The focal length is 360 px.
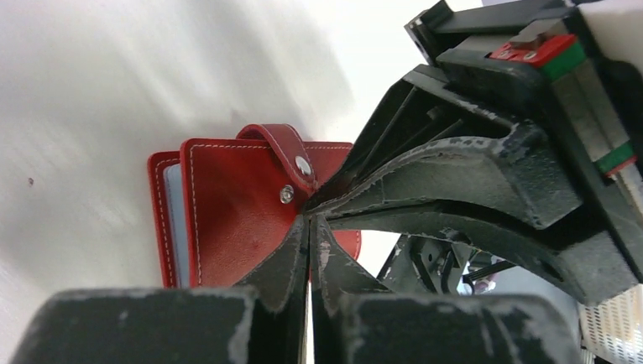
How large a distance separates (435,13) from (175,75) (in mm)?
111

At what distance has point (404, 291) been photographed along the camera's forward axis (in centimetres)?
27.7

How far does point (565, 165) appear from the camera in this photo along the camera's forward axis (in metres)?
0.072

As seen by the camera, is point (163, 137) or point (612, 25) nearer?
point (612, 25)

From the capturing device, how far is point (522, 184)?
0.240 ft

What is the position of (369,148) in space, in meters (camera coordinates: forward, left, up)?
(0.166, -0.022, 0.016)

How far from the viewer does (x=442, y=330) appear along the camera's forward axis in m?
0.031

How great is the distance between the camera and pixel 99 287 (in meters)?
0.137

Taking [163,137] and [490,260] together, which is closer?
[163,137]

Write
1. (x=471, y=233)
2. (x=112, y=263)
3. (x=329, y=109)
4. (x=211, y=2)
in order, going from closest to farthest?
(x=471, y=233) → (x=112, y=263) → (x=211, y=2) → (x=329, y=109)

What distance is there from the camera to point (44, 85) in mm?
124

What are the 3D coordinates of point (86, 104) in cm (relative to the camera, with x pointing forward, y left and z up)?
(13.3, 8.8, 2.9)

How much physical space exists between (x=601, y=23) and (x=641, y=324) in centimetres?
77.3

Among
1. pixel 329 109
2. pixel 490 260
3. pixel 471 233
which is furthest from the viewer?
pixel 490 260

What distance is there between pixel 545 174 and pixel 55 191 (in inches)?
5.83

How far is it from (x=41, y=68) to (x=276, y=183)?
96 millimetres

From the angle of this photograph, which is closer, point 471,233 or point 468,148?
point 468,148

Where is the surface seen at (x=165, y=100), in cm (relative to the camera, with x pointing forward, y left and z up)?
(15.5, 6.8, 3.6)

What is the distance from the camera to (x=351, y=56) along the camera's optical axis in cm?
24.9

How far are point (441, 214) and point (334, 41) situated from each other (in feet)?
0.531

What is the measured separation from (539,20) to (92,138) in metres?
0.145

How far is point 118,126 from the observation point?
141mm

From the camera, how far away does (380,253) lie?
0.856 ft
